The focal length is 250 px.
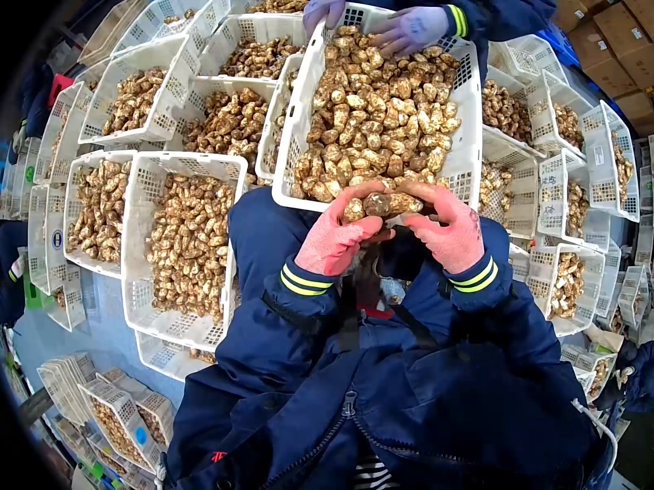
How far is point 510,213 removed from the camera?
0.850 m

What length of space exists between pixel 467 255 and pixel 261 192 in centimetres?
32.7

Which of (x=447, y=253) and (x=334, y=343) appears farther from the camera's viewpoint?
(x=334, y=343)

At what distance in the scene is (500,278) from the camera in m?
0.253

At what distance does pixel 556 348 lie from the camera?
245mm

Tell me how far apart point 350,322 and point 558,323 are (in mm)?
974

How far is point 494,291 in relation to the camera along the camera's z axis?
0.246 metres

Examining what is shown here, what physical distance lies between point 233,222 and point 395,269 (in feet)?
1.547

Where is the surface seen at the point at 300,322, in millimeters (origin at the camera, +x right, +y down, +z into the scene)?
(-35, 97, 306)

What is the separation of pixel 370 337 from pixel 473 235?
217mm

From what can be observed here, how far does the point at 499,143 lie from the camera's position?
723 mm

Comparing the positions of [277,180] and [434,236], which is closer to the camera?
[434,236]

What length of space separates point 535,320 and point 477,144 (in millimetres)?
330

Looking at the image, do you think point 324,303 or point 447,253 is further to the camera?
point 324,303

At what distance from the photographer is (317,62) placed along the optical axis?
397 millimetres

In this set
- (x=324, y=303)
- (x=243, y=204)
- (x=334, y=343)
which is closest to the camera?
(x=324, y=303)

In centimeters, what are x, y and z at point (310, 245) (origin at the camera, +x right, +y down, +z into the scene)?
(-1.9, 0.0, 30.2)

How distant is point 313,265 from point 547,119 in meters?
1.005

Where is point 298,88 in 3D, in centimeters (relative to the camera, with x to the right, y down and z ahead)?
(-5.7, -26.3, 36.5)

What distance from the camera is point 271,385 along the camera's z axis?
26.9 centimetres

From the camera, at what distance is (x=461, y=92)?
424 mm

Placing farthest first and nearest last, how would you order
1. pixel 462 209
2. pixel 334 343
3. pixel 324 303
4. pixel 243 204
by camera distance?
pixel 243 204
pixel 334 343
pixel 324 303
pixel 462 209

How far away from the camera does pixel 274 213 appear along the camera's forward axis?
40.5 cm
